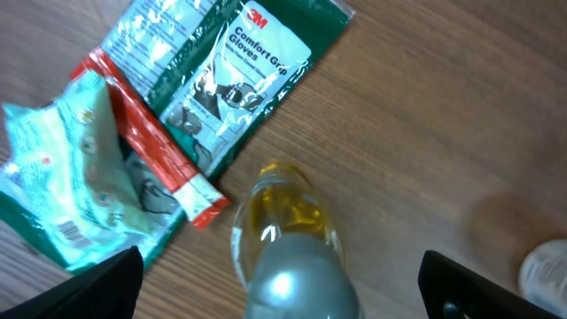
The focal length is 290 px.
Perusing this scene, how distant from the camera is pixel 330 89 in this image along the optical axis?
232 millimetres

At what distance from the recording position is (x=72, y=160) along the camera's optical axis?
0.187 metres

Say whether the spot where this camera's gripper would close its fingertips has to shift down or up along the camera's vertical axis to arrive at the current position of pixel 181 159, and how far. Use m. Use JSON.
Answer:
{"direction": "up", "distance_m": 0.035}

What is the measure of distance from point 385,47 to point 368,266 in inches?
7.11

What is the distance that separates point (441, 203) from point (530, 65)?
0.436 ft

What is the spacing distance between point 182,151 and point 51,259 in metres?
0.131

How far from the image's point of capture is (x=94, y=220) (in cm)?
18.7

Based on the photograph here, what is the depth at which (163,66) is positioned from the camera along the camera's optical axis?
218 mm

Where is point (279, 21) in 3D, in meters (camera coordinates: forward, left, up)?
(0.214, 0.001, 0.102)

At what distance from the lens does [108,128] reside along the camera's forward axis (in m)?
0.203

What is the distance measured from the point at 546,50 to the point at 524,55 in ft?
0.058

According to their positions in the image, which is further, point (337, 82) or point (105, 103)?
point (337, 82)

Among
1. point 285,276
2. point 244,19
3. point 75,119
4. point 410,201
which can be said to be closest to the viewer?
point 285,276

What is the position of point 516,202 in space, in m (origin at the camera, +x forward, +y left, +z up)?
(0.239, -0.198, -0.037)

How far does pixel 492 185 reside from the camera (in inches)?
9.35

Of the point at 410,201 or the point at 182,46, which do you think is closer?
the point at 182,46

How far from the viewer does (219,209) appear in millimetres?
221

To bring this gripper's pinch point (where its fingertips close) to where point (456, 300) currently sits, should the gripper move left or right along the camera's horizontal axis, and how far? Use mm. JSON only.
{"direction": "right", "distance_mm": 47}

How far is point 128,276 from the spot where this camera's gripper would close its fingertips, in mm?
47

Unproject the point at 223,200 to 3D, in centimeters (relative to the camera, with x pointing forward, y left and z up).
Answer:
(22.1, 4.4, -3.2)

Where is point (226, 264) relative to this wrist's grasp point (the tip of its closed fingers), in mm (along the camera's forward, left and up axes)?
(146, 45, -54)

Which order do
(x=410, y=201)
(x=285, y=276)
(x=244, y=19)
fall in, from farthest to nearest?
(x=410, y=201)
(x=244, y=19)
(x=285, y=276)

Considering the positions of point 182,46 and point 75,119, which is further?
point 182,46

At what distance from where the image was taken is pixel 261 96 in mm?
221

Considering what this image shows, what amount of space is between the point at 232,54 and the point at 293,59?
0.151ft

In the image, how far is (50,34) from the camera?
0.228 metres

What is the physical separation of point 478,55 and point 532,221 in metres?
0.147
